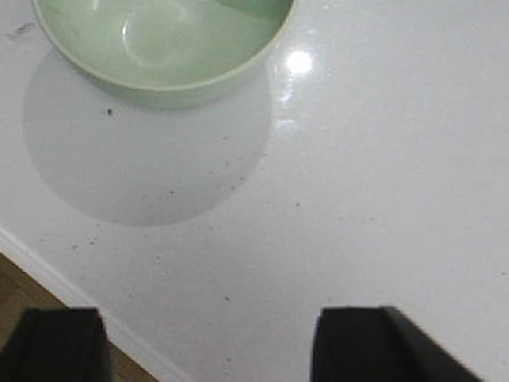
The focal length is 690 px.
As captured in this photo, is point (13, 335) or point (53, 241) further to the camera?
point (53, 241)

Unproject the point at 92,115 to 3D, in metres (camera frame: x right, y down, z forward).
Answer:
(-0.089, -0.041, 0.374)

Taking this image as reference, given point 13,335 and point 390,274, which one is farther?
point 390,274

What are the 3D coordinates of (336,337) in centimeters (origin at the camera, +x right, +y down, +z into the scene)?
(1.2, 2.2, 10.5)

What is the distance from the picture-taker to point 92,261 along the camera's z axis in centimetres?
34.5

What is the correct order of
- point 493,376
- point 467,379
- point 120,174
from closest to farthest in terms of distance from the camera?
1. point 467,379
2. point 493,376
3. point 120,174

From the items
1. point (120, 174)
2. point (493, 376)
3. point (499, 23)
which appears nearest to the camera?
point (493, 376)

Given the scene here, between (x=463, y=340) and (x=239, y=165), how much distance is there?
139 millimetres

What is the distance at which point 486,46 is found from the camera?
41.1cm

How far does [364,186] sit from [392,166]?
0.020m

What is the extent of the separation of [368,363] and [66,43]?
0.283 m

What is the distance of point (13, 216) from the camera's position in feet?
1.148

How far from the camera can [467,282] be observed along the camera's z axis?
1.171 ft

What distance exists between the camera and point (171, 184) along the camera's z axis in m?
0.363

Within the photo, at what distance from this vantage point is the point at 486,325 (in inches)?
13.77

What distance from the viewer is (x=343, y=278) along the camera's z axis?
1.157 feet

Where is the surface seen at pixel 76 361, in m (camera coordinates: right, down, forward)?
(-0.025, 0.024, 0.095)

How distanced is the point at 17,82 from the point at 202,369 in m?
0.187

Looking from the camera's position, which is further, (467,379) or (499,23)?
(499,23)

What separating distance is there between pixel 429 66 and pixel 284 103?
8.6cm

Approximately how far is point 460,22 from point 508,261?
0.144 m

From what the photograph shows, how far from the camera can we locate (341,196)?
1.209 feet

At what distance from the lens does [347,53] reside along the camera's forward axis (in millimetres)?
402
